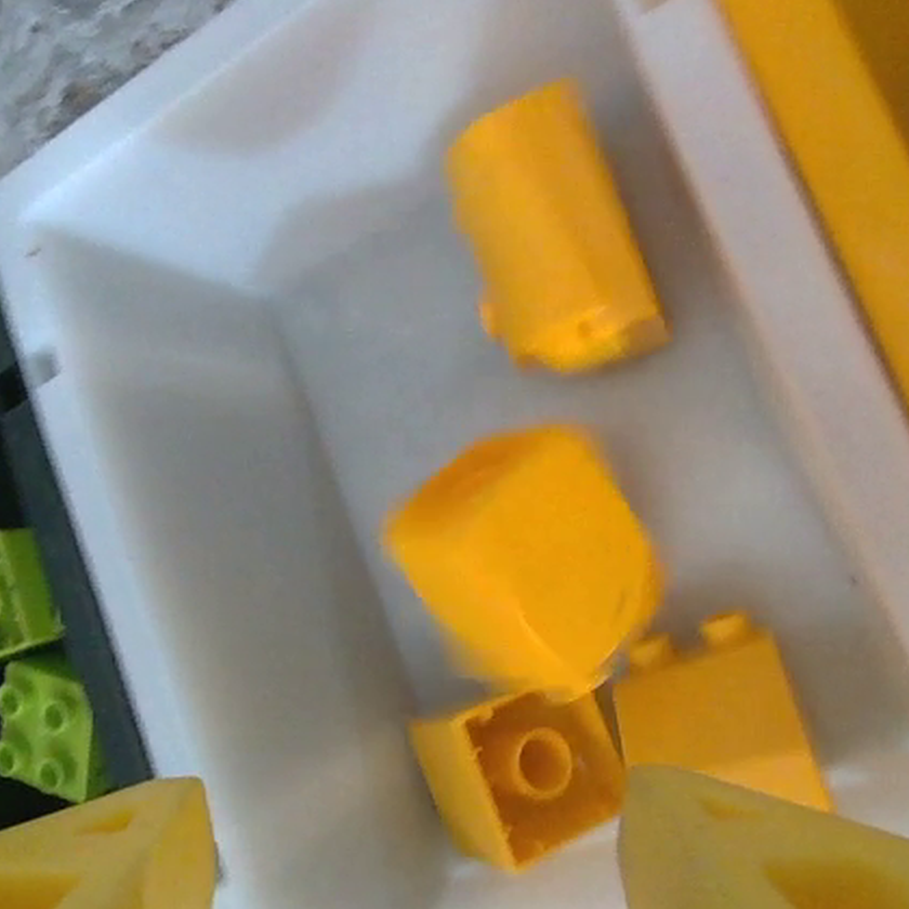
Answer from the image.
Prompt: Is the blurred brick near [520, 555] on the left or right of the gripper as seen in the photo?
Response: Right

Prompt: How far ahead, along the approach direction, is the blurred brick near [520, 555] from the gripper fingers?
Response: 0.059m

